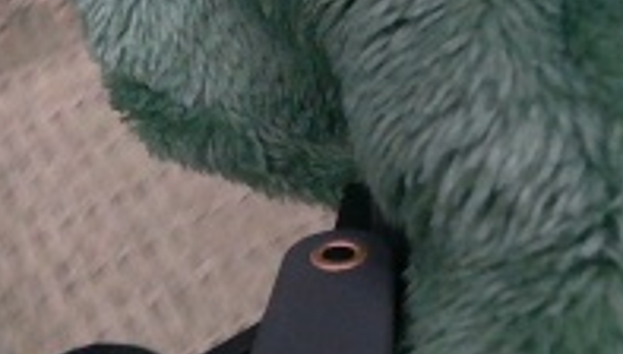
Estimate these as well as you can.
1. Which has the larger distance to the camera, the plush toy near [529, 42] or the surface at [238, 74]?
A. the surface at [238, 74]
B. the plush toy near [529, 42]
A.
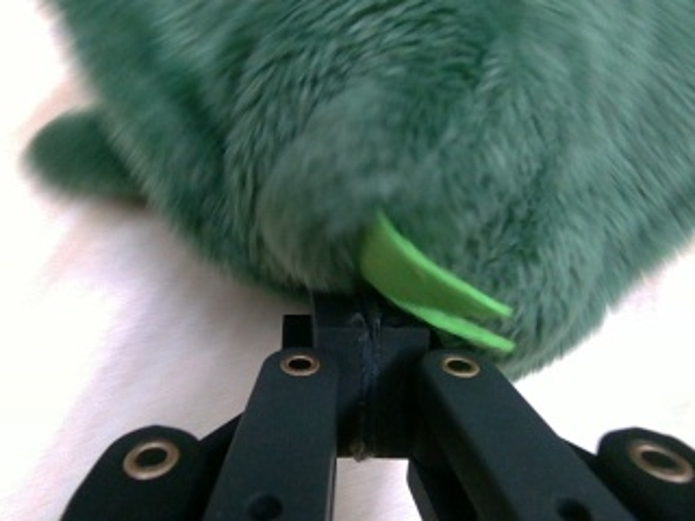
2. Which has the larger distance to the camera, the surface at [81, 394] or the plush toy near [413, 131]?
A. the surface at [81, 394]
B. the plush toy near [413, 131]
A.
